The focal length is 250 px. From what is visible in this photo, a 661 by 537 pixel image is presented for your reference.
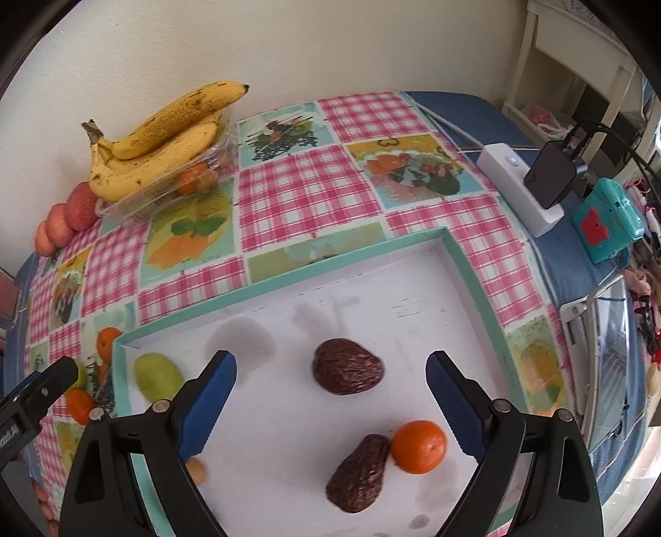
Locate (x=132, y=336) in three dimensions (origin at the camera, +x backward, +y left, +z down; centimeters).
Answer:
(-16.4, 16.7, 4.4)

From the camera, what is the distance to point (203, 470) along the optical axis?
0.136m

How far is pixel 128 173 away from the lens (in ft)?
0.616

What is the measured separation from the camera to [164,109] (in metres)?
0.183

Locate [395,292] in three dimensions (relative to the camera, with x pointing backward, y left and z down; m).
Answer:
(-0.186, -0.050, 0.006)

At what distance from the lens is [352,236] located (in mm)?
204

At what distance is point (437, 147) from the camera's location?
0.256m

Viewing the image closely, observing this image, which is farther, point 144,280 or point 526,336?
point 144,280

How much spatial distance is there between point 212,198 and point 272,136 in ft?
0.394

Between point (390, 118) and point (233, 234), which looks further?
point (390, 118)

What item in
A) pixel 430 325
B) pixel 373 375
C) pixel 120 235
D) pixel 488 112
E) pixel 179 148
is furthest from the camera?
pixel 488 112

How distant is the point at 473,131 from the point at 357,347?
1.122 ft

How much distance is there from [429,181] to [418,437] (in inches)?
8.62

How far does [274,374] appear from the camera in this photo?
0.559ft

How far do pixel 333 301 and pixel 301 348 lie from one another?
0.135ft

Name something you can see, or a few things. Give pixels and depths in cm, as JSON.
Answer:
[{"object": "white tray", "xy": [454, 252], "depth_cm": 17.0}, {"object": "wrinkled brown fruit", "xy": [348, 366], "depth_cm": 14.3}]

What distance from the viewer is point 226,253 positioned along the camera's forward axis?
0.682 feet

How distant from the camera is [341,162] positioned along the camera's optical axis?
249 millimetres
